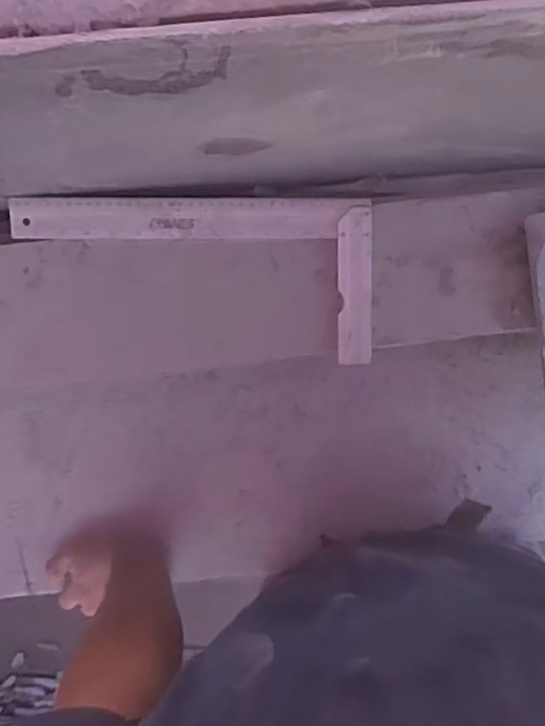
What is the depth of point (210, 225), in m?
0.62
